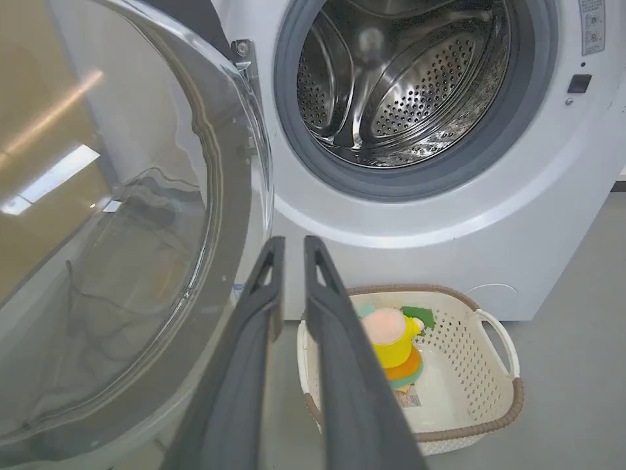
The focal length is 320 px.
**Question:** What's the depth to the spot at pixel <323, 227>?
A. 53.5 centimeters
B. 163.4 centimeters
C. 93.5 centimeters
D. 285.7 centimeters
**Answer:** A.

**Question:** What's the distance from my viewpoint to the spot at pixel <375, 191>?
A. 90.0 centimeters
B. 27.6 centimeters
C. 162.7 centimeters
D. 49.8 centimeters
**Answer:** D.

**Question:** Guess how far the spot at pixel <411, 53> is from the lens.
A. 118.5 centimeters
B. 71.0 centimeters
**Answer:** B.

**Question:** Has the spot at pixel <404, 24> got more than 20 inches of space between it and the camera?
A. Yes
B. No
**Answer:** A.

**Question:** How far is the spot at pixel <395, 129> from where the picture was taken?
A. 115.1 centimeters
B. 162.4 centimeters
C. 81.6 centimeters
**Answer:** C.

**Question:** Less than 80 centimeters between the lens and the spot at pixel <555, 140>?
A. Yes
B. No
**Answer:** A.

